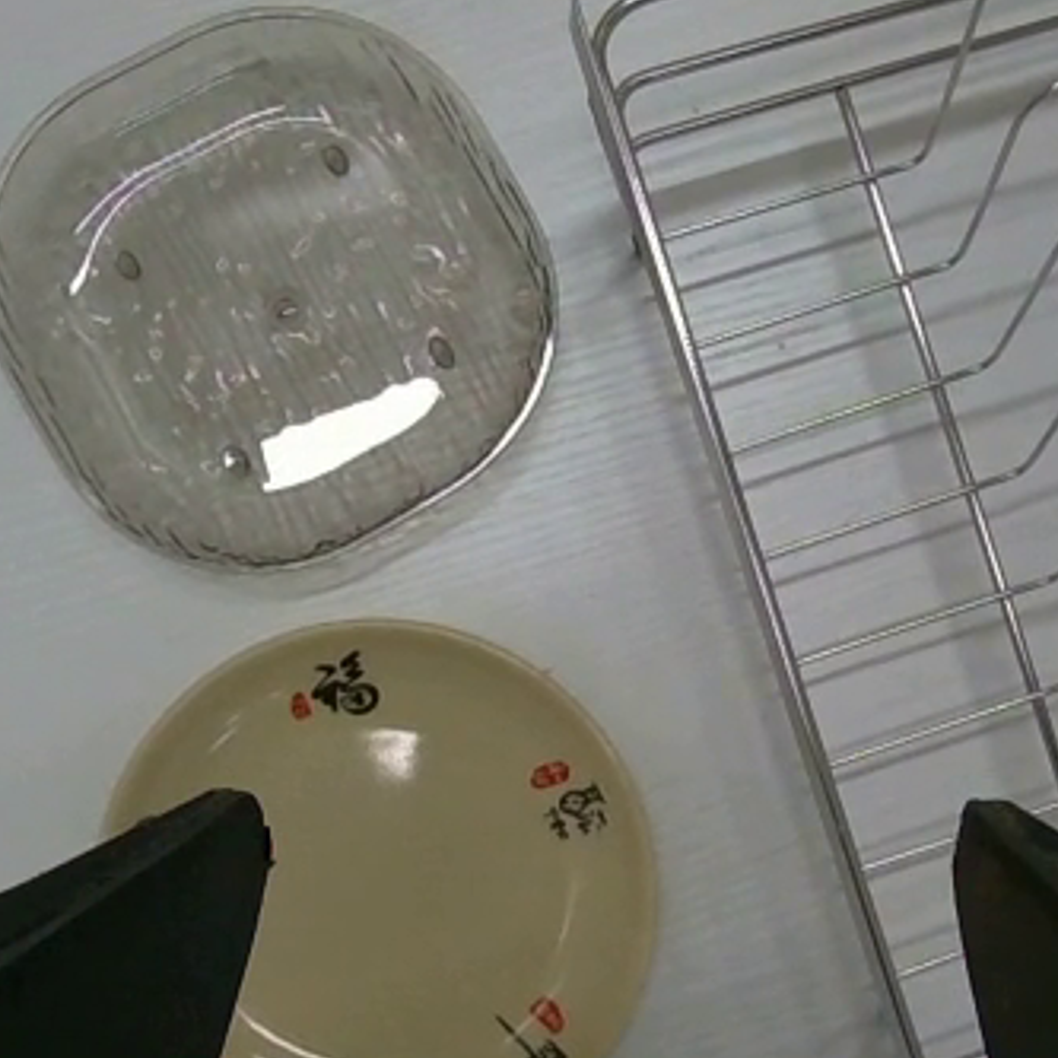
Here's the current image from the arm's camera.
Q1. Q: distance between the cream plate @ (386, 881) and the translucent plate @ (268, 287)? (Unit: mm)
A1. 170

Q2. In this picture, how far from the camera is the translucent plate @ (268, 287)? (Unit: mm)
A2. 349

Q3. teleop here, will the translucent plate @ (268, 287) fit between the pads at 100 mm open? (Y/N)
A3. N

